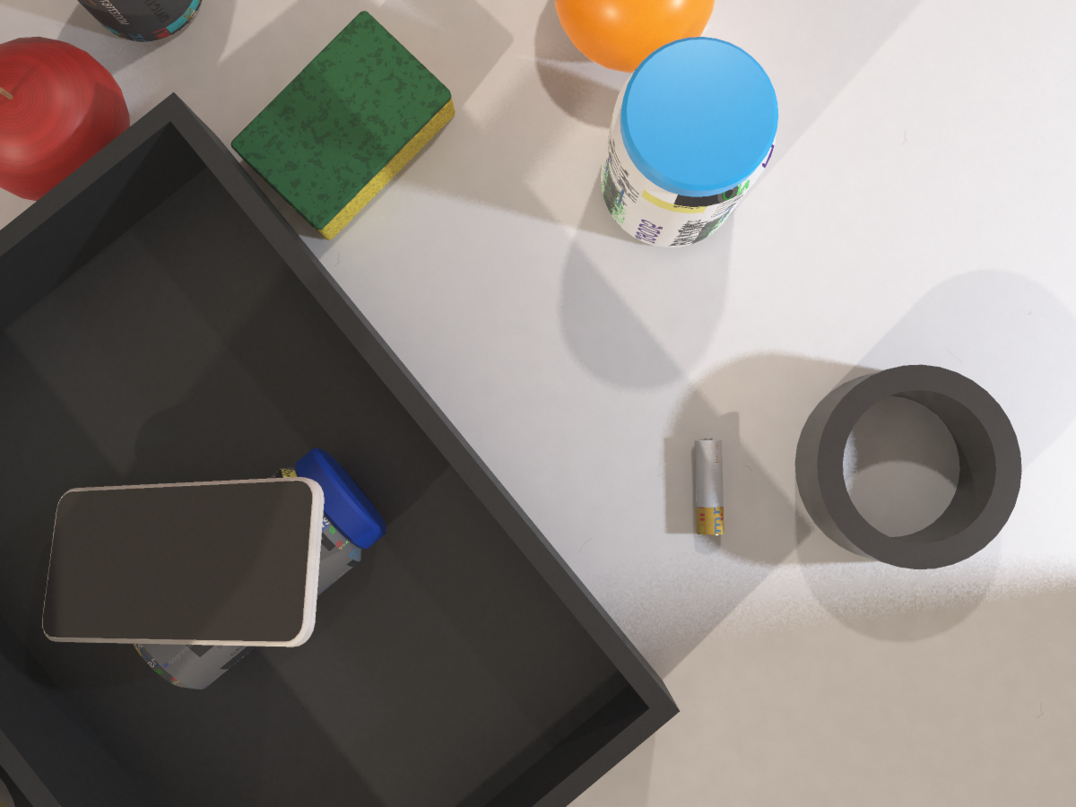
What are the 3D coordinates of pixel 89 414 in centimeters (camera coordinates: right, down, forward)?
(-24.1, 0.6, 60.2)

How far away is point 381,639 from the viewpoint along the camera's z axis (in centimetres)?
59.6

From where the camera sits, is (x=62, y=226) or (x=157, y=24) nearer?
(x=62, y=226)

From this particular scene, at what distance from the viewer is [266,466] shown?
60.0cm

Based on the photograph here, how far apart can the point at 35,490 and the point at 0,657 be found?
0.290ft

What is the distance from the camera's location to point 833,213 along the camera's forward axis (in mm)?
611

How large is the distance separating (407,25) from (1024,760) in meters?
0.517

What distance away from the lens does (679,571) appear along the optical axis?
60.0 centimetres

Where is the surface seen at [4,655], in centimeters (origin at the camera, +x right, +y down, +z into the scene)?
(-27.2, 12.9, 57.1)

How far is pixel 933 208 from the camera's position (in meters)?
0.611

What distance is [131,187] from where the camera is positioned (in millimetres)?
568

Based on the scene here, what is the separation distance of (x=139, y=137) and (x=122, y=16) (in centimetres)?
8.5

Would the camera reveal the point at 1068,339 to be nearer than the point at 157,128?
No

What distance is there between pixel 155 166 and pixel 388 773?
336mm

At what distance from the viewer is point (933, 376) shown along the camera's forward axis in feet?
1.830

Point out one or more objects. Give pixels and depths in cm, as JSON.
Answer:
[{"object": "sponge", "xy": [345, 125], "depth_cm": 57.9}, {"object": "jar", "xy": [687, 140], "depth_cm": 49.0}]

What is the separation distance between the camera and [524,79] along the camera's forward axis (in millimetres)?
615

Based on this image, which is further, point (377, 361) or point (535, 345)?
point (535, 345)
